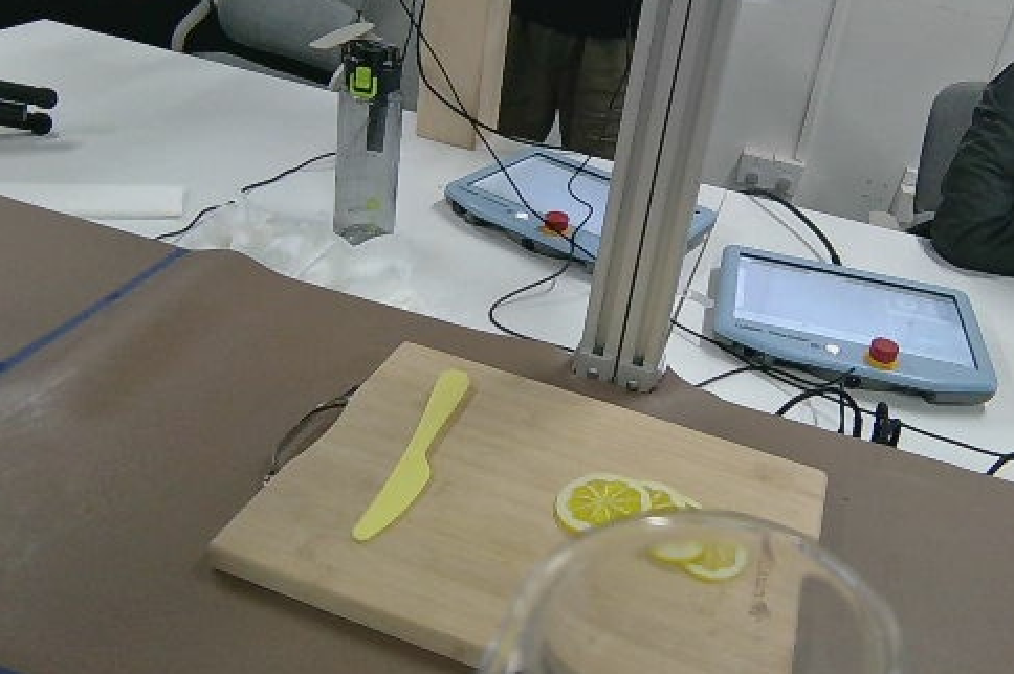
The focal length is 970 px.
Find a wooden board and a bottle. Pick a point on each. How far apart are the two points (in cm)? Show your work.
Wooden board: at (430, 582), depth ≈ 54.0 cm
Bottle: at (371, 63), depth ≈ 101.2 cm
Gap in the image plane ≈ 40.3 cm
Depth gap = 101.2 − 54.0 = 47.2 cm
Distance = √(gap in the image plane² + depth gap²) = √(40.3² + 47.2²) = 62.1 cm
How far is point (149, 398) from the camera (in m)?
0.67
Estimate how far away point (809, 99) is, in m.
2.59
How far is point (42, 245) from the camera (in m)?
0.82
